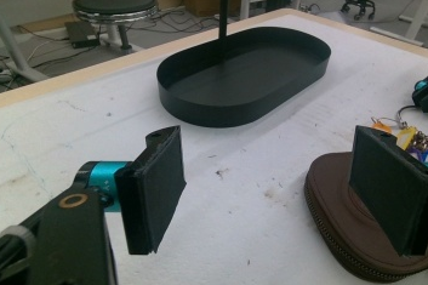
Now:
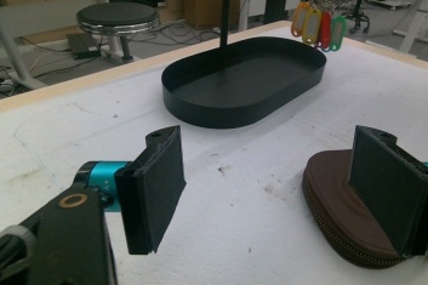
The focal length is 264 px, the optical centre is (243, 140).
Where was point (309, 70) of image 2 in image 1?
[313, 63]
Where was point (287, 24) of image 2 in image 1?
[290, 12]
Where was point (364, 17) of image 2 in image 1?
[369, 2]
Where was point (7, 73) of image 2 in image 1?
[5, 63]
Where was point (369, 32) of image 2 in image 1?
[374, 18]
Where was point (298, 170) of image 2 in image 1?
[300, 173]
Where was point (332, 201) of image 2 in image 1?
[336, 211]
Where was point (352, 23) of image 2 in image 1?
[357, 9]
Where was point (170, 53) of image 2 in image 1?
[168, 45]
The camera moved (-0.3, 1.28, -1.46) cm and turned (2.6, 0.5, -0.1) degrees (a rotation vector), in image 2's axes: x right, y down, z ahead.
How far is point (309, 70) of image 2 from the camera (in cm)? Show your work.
Same point in image 1: (313, 63)
Lens distortion: small
Corrected for the turn = (313, 63) rotated by (-2.6, -0.5, 0.1) degrees = (310, 76)
Disparity in y = 76 − 70 = 6 px, too small to triangulate
Depth ≈ 46.3 cm
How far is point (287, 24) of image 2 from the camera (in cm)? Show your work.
Same point in image 1: (290, 12)
Lens distortion: small
Corrected for the turn = (290, 12) rotated by (-2.6, -0.5, 0.1) degrees = (287, 27)
Disparity in y = 27 − 24 = 3 px, too small to triangulate
Depth ≈ 69.5 cm
